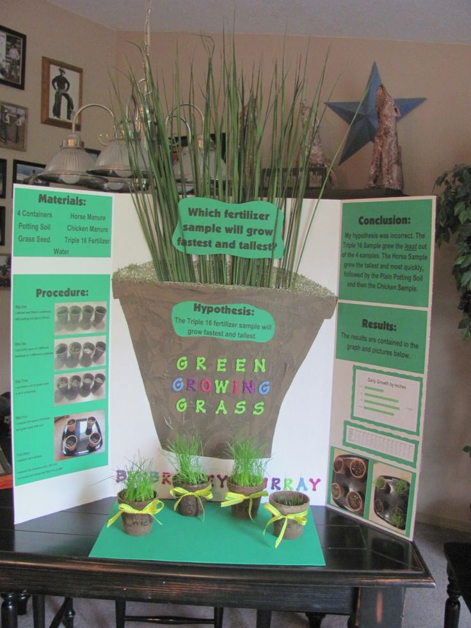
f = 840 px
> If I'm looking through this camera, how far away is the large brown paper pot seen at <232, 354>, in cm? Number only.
202.7
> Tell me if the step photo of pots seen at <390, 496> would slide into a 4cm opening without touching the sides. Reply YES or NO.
NO.
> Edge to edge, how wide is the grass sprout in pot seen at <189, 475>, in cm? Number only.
8.1
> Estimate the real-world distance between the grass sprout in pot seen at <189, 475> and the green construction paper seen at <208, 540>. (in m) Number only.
0.168
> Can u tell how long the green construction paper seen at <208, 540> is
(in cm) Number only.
49.8
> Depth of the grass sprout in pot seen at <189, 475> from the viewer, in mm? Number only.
1986
